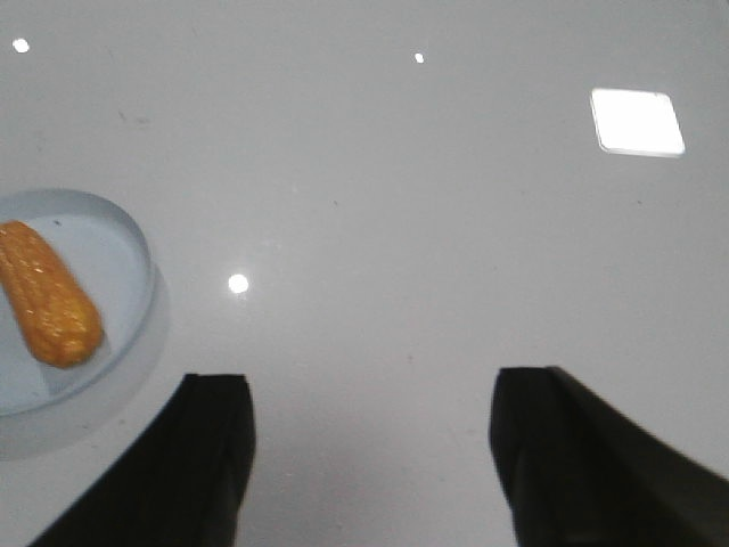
Work out how far the spot at (127, 174) is from the spot at (403, 19). Report lengths in inches.
13.3 in
Which one is closer up, the spot at (316, 416) or the spot at (574, 74)?
the spot at (316, 416)
Tell me the distance from the viewpoint to the spot at (318, 58). Report lengths in inches.
22.9 in
